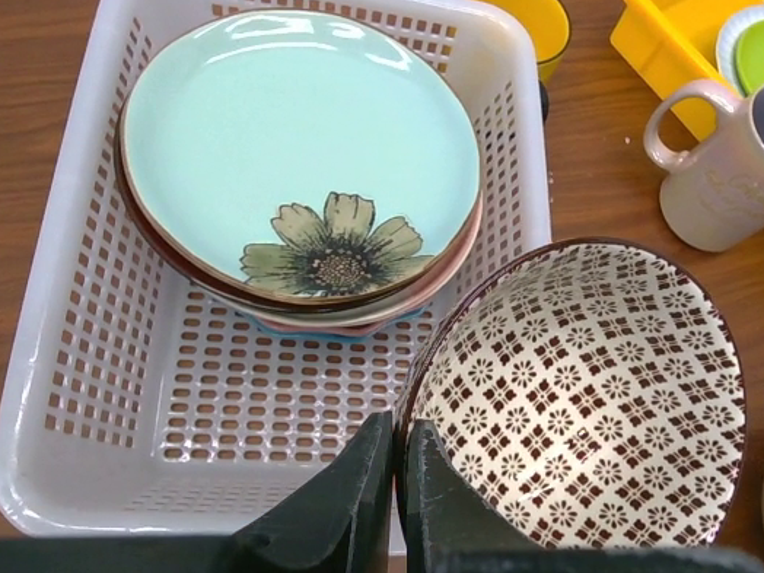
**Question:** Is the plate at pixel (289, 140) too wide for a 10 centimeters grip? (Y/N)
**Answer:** Y

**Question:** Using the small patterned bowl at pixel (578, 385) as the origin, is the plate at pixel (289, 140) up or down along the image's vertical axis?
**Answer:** up

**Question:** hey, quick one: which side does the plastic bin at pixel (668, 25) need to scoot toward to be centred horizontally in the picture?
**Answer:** left

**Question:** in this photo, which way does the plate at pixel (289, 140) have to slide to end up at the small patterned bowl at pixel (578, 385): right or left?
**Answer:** right

